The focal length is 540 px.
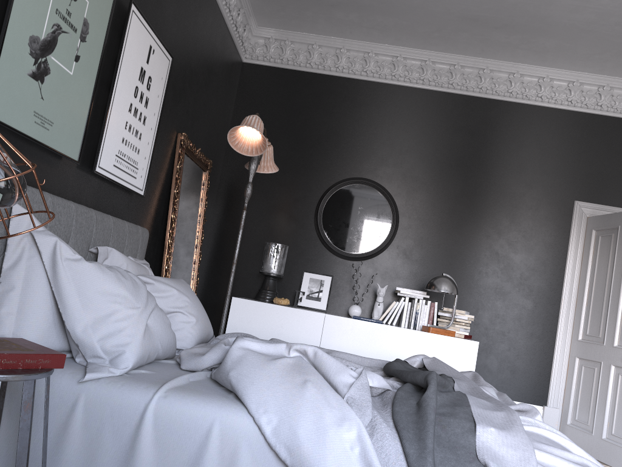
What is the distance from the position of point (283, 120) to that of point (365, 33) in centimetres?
128

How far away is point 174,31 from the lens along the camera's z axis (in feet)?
13.4

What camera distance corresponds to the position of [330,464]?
1851 mm

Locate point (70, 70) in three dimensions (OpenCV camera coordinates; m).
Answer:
(-1.22, -0.88, 2.74)

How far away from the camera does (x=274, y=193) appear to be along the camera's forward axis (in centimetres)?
602

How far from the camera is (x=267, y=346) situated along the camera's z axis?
2.39m

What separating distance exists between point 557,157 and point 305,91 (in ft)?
9.41

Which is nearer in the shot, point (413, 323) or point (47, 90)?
point (47, 90)

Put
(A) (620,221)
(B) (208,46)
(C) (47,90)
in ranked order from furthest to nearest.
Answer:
(A) (620,221), (B) (208,46), (C) (47,90)

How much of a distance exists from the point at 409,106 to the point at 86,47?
3944 mm

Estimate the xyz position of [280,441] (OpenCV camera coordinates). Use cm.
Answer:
(-11, 71, 194)

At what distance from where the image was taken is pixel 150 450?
2000 millimetres

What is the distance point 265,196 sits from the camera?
19.8ft

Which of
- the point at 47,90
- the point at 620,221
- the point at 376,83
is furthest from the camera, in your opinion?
the point at 376,83

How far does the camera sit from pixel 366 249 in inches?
231

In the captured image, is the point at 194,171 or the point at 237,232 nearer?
the point at 194,171

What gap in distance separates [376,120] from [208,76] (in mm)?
1959

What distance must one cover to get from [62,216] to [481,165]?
453 cm

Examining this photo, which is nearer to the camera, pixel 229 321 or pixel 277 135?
pixel 229 321

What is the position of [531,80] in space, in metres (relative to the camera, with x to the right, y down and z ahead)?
(2.42, -1.80, 5.92)

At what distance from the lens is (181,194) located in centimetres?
470

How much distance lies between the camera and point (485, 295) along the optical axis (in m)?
5.76

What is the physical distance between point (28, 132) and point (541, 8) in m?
4.39
